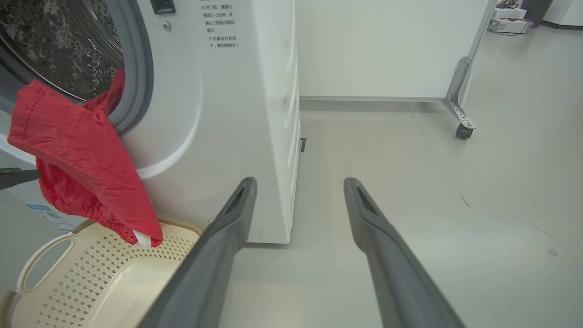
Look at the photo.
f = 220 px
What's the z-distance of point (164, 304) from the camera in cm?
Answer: 5.6 cm.
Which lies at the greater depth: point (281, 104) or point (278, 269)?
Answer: Point (278, 269).
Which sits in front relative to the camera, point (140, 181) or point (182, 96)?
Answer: Point (182, 96).
